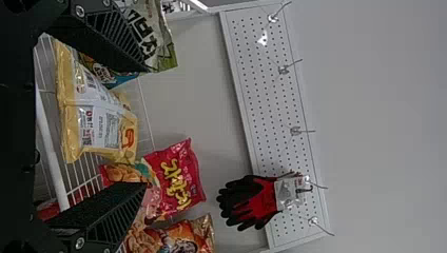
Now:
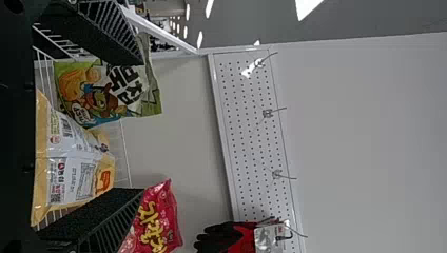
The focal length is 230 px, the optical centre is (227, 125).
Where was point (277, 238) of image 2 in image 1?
[297, 191]
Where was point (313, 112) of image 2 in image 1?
[331, 66]
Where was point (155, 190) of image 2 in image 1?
[176, 148]
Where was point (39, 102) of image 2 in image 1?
[63, 55]
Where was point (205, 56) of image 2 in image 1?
[217, 14]
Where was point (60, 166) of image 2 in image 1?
[88, 113]
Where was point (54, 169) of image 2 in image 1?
[83, 115]
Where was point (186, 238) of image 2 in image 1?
[208, 194]
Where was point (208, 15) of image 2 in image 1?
out of view
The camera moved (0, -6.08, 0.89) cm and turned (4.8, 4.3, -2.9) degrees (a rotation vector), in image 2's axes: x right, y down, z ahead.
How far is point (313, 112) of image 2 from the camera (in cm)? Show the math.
Same point in image 1: (331, 66)
Lens distortion: small
Without the rotation = (331, 66) rotated by (-4.8, -4.3, 2.9) degrees = (312, 92)
Shift in y = 92 - 112 = -20 px
Pixels from centre = 92 - 125 = -33 px
Depth = (focal length * move down - pixels from centre * move ahead) / shift = (230 * (-6.08) - (-33) * 0.89) / (-20) = (-1398.4 - (-29.37)) / (-20) = -1369.03 / (-20) = 68.5 cm
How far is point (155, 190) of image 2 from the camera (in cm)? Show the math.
Same point in image 1: (176, 148)
Lens distortion: small
Without the rotation = (176, 148) rotated by (-4.8, -4.3, 2.9) degrees = (155, 165)
Shift in y = 165 - 190 = -25 px
Pixels from centre = 165 - 125 = 40 px
Depth = (focal length * move down - pixels from centre * move ahead) / shift = (230 * (-6.08) - 40 * 0.89) / (-25) = (-1398.4 - 35.6) / (-25) = -1434 / (-25) = 57.4 cm
